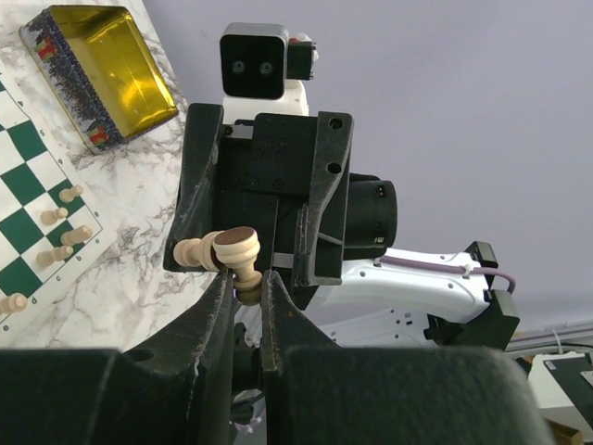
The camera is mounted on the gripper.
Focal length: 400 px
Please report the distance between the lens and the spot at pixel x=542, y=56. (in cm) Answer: 66.3
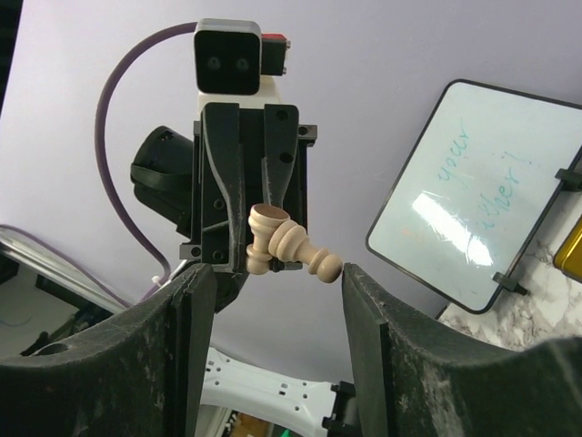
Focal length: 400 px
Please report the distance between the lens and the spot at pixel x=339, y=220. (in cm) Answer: 71.3
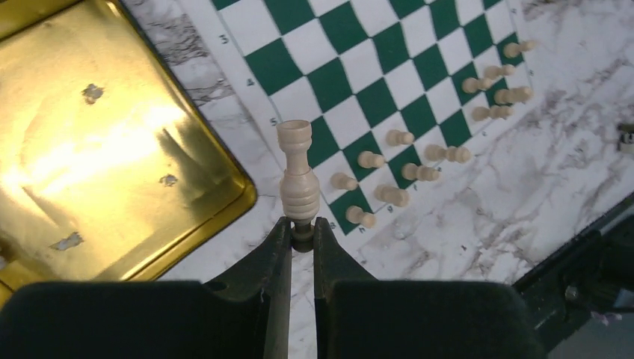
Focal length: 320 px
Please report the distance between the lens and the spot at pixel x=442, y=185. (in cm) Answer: 35.6
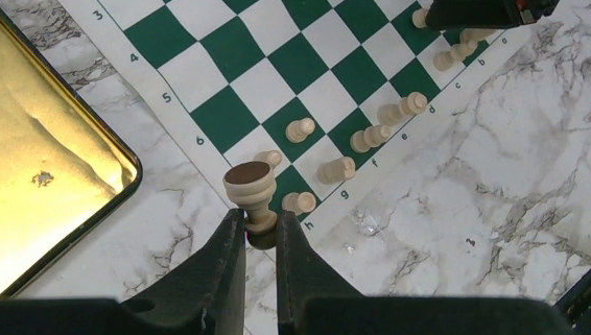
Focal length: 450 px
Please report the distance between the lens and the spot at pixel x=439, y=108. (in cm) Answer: 38.7
